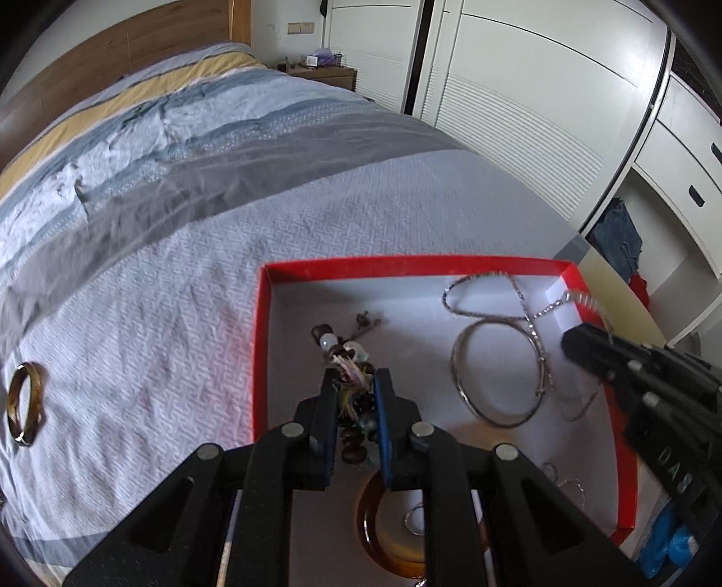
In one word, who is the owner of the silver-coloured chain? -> Unknown
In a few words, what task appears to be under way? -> Sorting jewellery with a gripper
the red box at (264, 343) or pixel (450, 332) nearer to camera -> the red box at (264, 343)
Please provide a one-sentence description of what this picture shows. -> A black gripper holds a beaded item over an open red-edged box containing jewellery, which rests on a bed in a bedroom with white cupboards.
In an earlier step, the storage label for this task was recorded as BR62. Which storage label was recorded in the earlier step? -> The recorded storage label was BR62.
